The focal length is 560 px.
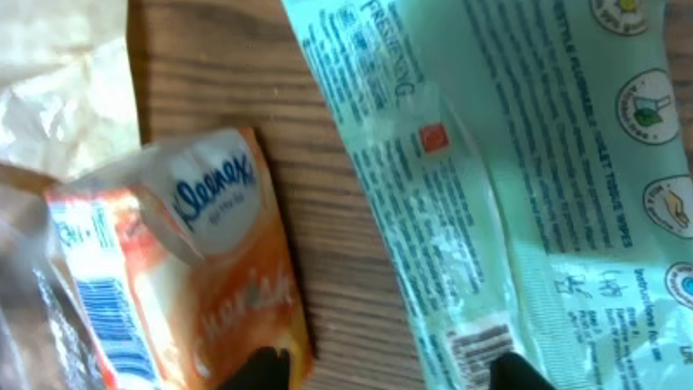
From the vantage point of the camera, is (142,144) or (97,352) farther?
(142,144)

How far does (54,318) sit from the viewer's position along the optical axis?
0.17 meters

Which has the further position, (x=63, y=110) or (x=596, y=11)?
(x=63, y=110)

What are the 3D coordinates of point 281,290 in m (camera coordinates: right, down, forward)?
(-0.017, 0.026, 0.155)

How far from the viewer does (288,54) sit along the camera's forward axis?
0.14 meters

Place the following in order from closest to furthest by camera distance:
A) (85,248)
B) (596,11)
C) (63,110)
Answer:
(596,11)
(85,248)
(63,110)

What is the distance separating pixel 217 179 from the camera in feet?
0.44

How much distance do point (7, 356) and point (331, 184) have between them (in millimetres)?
112

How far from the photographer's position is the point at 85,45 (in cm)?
15.2

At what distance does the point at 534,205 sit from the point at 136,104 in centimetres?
11.8

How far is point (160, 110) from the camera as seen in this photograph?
16.7 cm

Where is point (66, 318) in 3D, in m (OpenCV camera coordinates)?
(-0.082, 0.036, 0.173)

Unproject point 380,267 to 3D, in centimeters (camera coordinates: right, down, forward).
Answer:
(1.0, 2.0, 15.4)

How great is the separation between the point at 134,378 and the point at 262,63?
8.1 centimetres

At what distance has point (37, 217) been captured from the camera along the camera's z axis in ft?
0.55

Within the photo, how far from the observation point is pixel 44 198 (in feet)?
0.54

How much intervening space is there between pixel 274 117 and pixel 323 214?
0.03 m

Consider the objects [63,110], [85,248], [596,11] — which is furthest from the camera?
[63,110]

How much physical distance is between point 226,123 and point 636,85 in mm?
106

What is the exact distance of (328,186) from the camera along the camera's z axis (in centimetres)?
15.3

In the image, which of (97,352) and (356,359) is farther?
(356,359)

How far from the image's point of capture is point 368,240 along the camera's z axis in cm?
15.3

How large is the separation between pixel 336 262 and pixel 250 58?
60 millimetres
